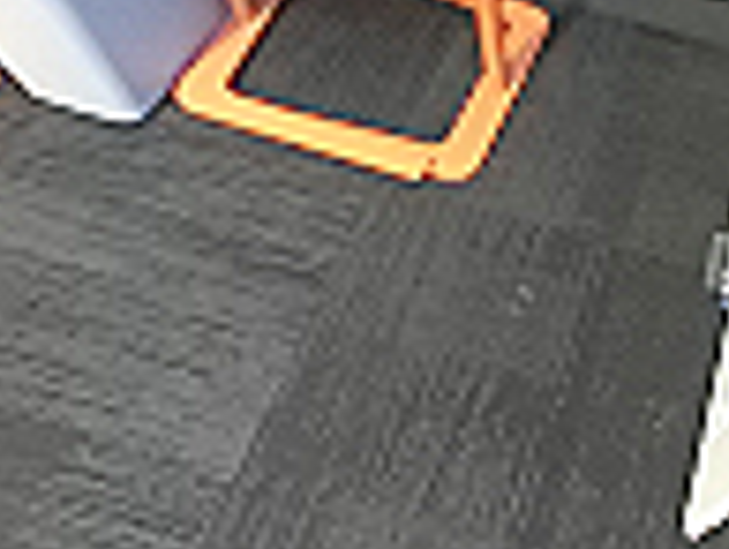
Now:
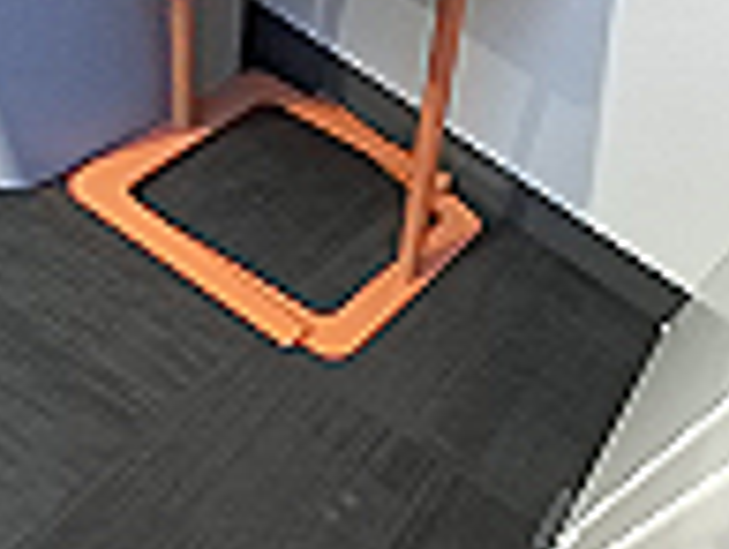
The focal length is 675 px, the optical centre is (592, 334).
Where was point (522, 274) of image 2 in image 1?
[605, 51]
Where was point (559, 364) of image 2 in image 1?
[673, 123]
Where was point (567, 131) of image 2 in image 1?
out of view
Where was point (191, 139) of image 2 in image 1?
[258, 24]
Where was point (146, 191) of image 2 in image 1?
[242, 84]
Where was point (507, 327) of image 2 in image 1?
[609, 104]
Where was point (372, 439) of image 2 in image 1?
[524, 237]
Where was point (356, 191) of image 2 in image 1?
[422, 25]
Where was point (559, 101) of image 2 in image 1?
out of view
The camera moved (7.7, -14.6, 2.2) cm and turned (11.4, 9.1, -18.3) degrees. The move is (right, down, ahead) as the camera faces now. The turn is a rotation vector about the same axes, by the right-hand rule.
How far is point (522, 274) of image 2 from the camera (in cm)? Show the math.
Same point in image 1: (605, 51)
Lens distortion: small
Without the rotation = (605, 51) rotated by (-11.4, -9.1, 18.3) degrees = (564, 197)
Disparity in y = 197 - 274 = -77 px
Pixels from centre = 197 - 334 = -137 px
Depth = (focal length * move down - pixels from centre * move ahead) / disparity = (675 * (-14.6) - (-137) * 2.2) / (-77) = (-9855 - (-301.4)) / (-77) = -9553.6 / (-77) = 124.1 cm
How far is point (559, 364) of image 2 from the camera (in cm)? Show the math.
Same point in image 1: (673, 123)
Lens distortion: small
Without the rotation = (673, 123) rotated by (-11.4, -9.1, 18.3) degrees = (604, 281)
Disparity in y = 281 - 364 = -83 px
Pixels from centre = 281 - 334 = -53 px
Depth = (focal length * move down - pixels from centre * move ahead) / disparity = (675 * (-14.6) - (-53) * 2.2) / (-83) = (-9855 - (-116.6)) / (-83) = -9738.4 / (-83) = 117.3 cm
